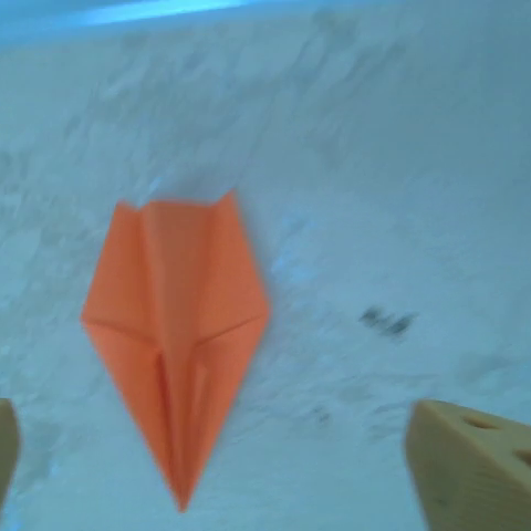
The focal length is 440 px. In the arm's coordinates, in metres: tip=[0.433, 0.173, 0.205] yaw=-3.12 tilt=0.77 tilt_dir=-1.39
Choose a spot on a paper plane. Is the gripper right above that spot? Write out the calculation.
Paper plane: at (179, 354)
Where the gripper would land: (259, 402)
Gap right in the image ≈ -0.049 m
Gap up in the image ≈ 0.030 m
Image right, in the arm's axes = (cos(yaw), sin(yaw)) = (cos(-3.12), sin(-3.12)) = (-1.000, -0.022)
Image up, in the arm's axes = (-sin(yaw), cos(yaw)) = (0.022, -1.000)
Move = gap right × image right + gap up × image up = -0.049 × (-1.000, -0.022) + 0.030 × (0.022, -1.000) = (0.050, -0.029) m
Goal = tip + move = (0.433, 0.173) + (0.050, -0.029) = (0.483, 0.144) m
Length of the move = √(0.050² + (-0.029)²) = 0.058 m
Lined up (within 0.02 m)? 0.058 ≥ 0.02, so no
